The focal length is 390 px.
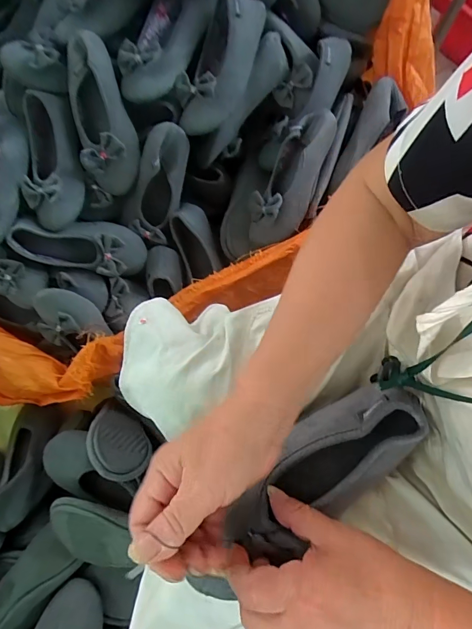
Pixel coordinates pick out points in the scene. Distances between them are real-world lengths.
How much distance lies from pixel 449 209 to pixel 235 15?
601 millimetres

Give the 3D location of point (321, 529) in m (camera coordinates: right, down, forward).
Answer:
(0.062, 0.157, 0.281)

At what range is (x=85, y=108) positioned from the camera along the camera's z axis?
2.137ft

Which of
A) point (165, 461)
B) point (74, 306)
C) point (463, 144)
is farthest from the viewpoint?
point (74, 306)

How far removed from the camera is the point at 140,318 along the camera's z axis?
43.6 cm

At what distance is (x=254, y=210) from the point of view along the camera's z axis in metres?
0.666

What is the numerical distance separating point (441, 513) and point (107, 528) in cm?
43.5

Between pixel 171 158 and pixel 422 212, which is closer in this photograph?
pixel 422 212

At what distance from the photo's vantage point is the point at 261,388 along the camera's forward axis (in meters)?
0.259

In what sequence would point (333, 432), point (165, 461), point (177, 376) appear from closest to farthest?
point (165, 461) → point (333, 432) → point (177, 376)

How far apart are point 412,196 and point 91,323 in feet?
1.860

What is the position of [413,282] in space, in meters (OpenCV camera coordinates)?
(0.179, -0.032, 0.389)

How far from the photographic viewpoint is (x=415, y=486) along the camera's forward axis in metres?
0.358

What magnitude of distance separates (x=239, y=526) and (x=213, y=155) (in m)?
0.638

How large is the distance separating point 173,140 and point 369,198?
1.520 ft

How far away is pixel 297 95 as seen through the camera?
68.5 cm

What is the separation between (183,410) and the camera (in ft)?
1.226

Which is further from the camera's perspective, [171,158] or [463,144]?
[171,158]

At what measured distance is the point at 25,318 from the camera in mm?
767

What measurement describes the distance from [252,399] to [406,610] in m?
0.160

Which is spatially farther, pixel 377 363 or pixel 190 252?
pixel 190 252

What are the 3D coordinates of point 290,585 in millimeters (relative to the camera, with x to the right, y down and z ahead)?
(34, 171, 243)

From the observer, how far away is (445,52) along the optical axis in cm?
116.6
